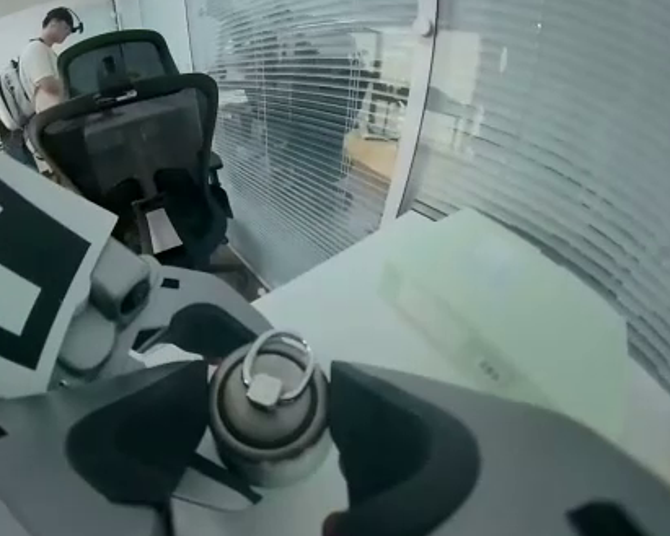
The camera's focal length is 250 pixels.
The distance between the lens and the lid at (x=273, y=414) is 90 mm.
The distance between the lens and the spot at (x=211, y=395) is 94 mm.
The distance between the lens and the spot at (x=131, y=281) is 72 mm.
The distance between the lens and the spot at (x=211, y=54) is 683 mm.
